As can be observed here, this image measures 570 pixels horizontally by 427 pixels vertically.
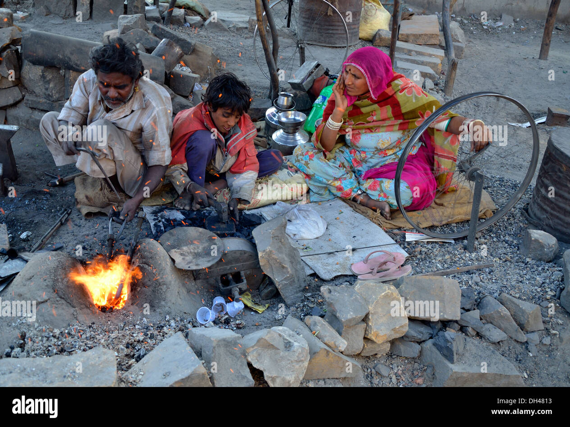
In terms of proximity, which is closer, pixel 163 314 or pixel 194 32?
pixel 163 314

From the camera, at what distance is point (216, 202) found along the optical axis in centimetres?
343

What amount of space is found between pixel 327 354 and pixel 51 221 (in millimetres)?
2388

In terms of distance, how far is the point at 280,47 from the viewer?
7.85 metres

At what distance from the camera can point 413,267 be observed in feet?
11.4

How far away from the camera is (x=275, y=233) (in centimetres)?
311

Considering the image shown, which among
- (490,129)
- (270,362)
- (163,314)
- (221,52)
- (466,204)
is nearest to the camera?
(270,362)

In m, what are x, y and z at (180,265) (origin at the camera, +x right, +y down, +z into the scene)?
(-0.65, 0.33, 2.92)

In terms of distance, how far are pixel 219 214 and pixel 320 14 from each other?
19.0ft

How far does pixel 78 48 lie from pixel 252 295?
9.73ft

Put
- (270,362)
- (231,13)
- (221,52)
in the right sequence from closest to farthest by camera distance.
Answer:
(270,362) < (221,52) < (231,13)

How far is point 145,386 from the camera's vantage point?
2.08 metres

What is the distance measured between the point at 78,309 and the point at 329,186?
2370 mm

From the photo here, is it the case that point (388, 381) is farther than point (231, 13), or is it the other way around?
point (231, 13)

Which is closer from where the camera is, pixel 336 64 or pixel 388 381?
pixel 388 381

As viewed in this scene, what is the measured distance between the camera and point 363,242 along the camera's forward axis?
12.1ft

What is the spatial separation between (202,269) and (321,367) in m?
1.02

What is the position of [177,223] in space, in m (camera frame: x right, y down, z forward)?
(-0.80, 0.08, 3.47)

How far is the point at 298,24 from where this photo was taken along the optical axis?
323 inches

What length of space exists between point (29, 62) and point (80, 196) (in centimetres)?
184

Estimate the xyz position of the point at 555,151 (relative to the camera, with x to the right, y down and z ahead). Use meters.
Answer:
(2.14, -0.49, 3.70)

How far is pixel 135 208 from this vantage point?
3.27m

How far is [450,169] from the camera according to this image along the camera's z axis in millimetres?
3913
